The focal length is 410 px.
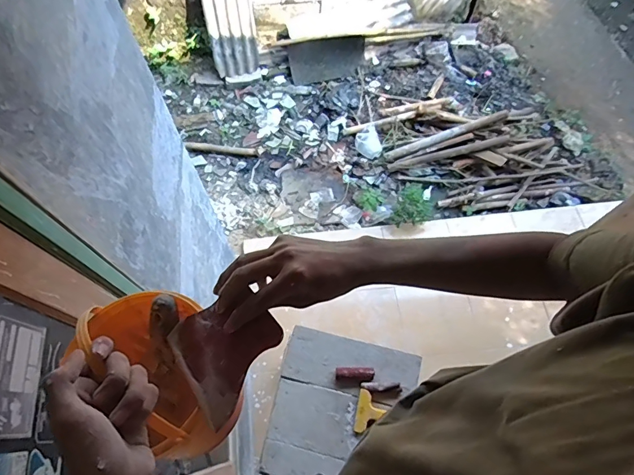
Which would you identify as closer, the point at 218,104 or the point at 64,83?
the point at 64,83

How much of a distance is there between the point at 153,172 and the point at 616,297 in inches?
36.23

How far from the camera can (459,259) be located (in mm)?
431

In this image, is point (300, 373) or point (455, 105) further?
point (455, 105)

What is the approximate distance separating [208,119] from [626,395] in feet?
9.207

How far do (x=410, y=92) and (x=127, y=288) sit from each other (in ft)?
7.958

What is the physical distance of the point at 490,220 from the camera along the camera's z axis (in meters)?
2.387

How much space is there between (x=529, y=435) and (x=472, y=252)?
0.209 metres

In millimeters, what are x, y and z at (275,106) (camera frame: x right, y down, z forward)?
(-280, -875, 2750)

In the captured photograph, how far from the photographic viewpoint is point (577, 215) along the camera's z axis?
243.5cm

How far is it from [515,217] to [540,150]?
435 millimetres

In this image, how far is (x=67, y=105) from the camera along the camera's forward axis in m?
0.602

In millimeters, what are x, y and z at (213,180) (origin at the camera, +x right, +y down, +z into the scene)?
(-669, -365, 2631)

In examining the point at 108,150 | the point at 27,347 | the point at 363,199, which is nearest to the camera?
the point at 27,347

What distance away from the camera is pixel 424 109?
2583mm

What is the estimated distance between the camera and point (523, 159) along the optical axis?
2.465 metres

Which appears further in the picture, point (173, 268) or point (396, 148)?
point (396, 148)

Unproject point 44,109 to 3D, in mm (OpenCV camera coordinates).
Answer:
(-369, -173, 537)

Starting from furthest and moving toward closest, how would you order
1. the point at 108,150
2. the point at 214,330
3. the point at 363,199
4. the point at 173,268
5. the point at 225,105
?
the point at 225,105, the point at 363,199, the point at 173,268, the point at 108,150, the point at 214,330

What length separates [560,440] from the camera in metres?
0.229

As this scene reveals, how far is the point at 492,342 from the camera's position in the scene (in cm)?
216.3

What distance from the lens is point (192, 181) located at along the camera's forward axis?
4.329ft

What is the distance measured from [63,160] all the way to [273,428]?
790 millimetres
